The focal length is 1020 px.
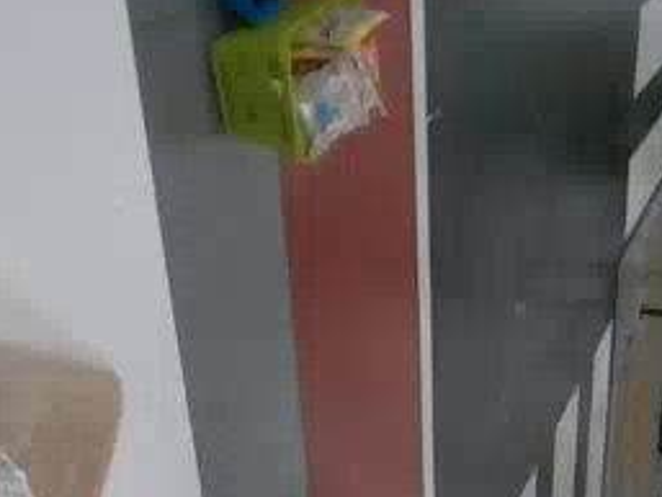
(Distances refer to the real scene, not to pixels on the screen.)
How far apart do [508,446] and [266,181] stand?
273.0cm

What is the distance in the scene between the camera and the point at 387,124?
2889mm

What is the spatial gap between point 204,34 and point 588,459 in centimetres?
511.0

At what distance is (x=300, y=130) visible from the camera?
1.965m

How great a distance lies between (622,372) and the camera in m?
7.002

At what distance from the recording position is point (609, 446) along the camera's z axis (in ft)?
23.024

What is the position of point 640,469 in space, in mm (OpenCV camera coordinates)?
(2551, 1830, 8217)

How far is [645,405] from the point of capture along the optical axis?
8.044m

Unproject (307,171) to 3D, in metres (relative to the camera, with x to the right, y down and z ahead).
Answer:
(-0.056, -0.179, 2.461)

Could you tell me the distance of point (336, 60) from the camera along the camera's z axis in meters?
1.978

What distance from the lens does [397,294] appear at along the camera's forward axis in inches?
121.65

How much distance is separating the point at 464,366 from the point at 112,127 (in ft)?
11.368

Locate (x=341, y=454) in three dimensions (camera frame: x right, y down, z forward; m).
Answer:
(0.029, 0.582, 2.811)

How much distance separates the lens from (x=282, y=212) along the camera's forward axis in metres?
2.368

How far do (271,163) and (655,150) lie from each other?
18.597 feet

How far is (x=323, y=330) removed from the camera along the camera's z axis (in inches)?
103.30

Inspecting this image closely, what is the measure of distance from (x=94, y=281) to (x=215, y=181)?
1.640m

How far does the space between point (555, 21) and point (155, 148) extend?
296.9 centimetres
